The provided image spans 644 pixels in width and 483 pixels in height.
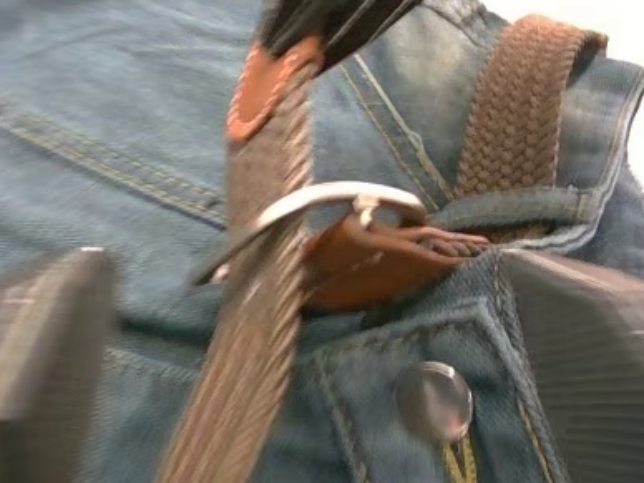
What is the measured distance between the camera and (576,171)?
22.2 centimetres

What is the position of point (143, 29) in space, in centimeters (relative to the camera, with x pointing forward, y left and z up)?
(25.1, 7.0, 8.3)

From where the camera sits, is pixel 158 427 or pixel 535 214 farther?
pixel 535 214

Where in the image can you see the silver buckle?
[317, 213]

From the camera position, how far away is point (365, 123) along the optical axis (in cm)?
24.5

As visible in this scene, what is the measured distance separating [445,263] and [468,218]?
62mm

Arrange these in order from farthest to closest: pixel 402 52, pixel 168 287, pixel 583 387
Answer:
1. pixel 402 52
2. pixel 168 287
3. pixel 583 387

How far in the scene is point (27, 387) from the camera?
0.062 metres

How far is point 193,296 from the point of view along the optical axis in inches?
7.34

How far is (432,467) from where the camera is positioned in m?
0.153

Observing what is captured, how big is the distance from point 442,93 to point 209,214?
0.331ft

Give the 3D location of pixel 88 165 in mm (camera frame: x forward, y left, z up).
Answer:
(209, 76, 25)

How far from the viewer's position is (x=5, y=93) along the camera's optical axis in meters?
0.217

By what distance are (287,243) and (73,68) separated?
0.164 m

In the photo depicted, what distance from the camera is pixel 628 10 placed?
0.362m

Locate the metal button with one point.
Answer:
[434, 399]

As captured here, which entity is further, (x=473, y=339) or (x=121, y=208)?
(x=121, y=208)

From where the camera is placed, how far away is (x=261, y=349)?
10.2 cm

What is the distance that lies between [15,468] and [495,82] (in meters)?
0.196
